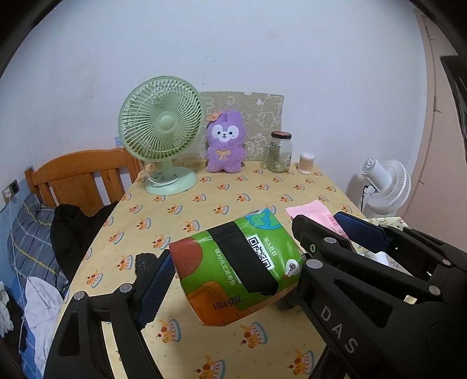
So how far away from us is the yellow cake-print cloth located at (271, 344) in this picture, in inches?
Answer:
roughly 7.3 in
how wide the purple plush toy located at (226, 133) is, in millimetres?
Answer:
roughly 126 mm
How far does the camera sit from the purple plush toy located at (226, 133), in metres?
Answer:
roughly 0.578 m
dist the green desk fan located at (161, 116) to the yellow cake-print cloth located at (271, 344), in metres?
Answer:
roughly 0.470 m
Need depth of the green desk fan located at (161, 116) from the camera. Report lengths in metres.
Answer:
roughly 0.344 m
